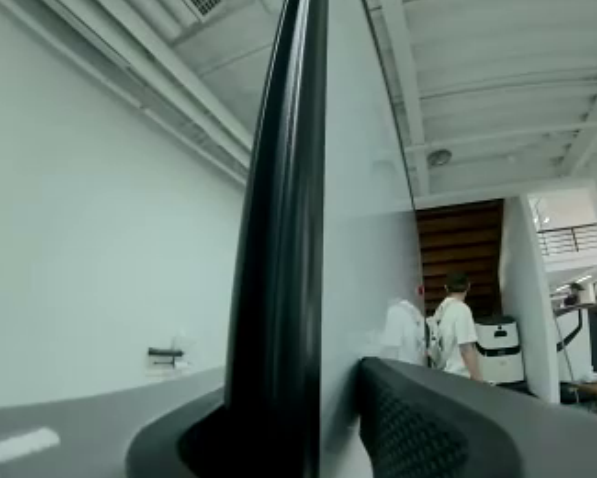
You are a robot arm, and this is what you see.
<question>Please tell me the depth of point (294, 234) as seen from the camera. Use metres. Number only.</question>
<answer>0.08</answer>
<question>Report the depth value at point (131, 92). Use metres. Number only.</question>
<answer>1.45</answer>
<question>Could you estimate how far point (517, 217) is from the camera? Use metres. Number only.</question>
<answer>2.43</answer>
